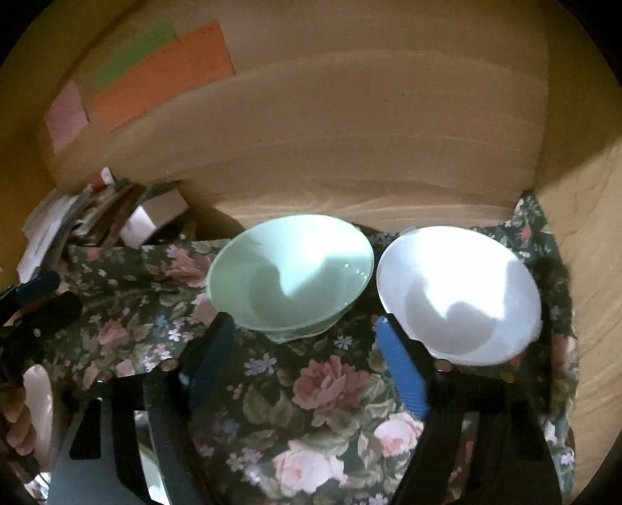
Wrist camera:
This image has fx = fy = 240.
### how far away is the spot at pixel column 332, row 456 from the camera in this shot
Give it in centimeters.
Approx. 12.6 cm.

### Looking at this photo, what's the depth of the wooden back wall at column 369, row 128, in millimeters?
Approx. 192 mm.

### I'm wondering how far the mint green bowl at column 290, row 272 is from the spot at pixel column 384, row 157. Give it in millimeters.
Approx. 155 mm.

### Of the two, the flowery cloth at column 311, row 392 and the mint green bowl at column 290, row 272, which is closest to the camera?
The flowery cloth.

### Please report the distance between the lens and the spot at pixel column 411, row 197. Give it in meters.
Approx. 0.236 m.

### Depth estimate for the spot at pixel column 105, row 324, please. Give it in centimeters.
Approx. 23.7 cm.

